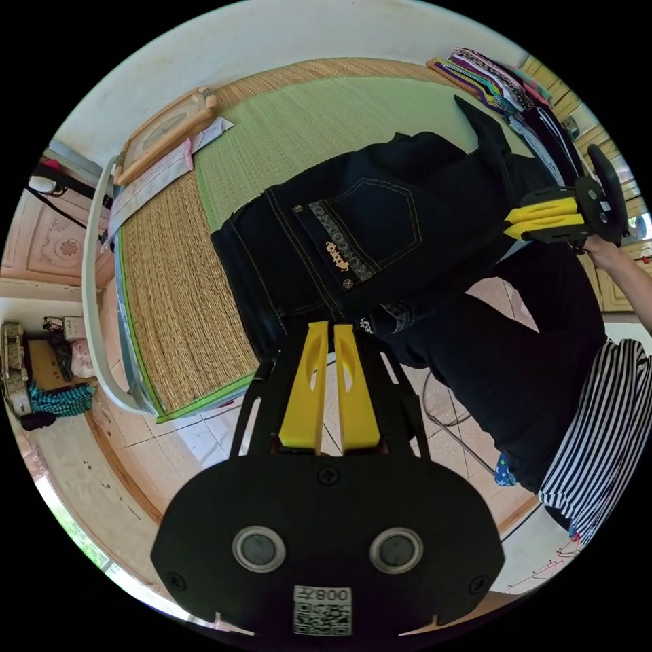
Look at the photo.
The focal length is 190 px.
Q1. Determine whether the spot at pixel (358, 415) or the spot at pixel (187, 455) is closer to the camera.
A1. the spot at pixel (358, 415)

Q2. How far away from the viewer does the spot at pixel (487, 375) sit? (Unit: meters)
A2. about 0.257 m

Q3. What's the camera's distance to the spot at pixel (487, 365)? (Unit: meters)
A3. about 0.261 m

